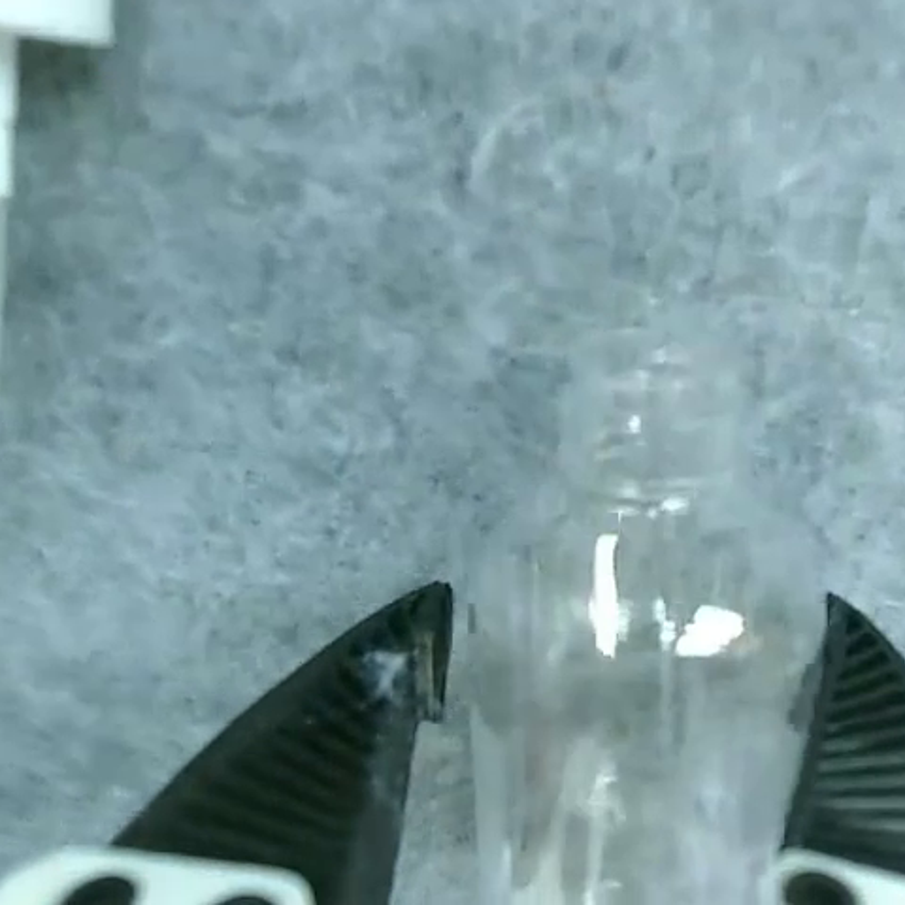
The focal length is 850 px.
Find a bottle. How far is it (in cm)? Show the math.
Pixel: (649, 613)
Opposite edges: (470, 605), (822, 605)
Apparent size = 822 - 470 = 352 px
Real size ≈ 4.9 cm
Distance = focal length × real size / apparent size = 850 × 4.9 / 352 = 11.8 cm
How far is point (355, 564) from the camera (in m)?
0.123
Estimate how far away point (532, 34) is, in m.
0.094
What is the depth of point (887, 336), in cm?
10.6
